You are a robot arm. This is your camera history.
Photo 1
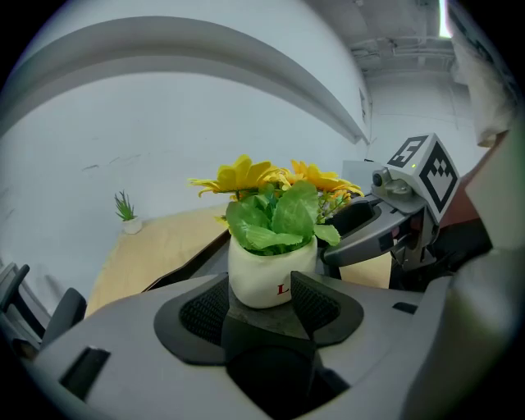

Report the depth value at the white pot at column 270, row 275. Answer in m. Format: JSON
{"result_m": 0.102}
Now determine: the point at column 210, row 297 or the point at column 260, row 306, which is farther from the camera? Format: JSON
{"result": "point at column 260, row 306"}
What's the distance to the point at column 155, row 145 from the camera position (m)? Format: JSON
{"result_m": 0.331}
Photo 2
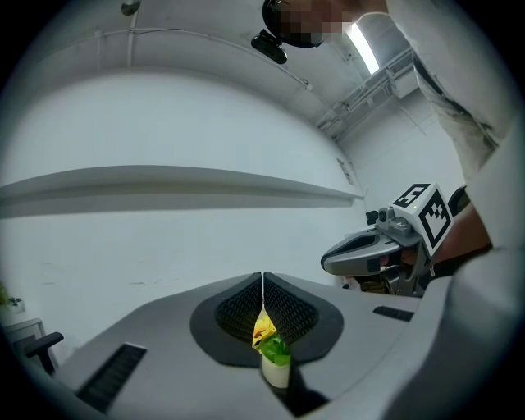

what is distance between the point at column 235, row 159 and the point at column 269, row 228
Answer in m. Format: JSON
{"result_m": 0.498}
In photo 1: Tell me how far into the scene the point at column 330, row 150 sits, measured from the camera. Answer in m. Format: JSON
{"result_m": 1.082}
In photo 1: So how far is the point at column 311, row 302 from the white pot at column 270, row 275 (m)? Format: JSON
{"result_m": 0.042}
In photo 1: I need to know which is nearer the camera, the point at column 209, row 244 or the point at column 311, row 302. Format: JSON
{"result": "point at column 311, row 302"}
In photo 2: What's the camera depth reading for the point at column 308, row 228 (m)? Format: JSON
{"result_m": 1.050}
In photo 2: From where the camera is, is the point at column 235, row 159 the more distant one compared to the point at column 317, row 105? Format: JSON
{"result": false}
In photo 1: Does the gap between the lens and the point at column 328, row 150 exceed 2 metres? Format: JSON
{"result": false}
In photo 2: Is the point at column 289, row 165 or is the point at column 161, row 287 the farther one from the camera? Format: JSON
{"result": "point at column 289, row 165"}
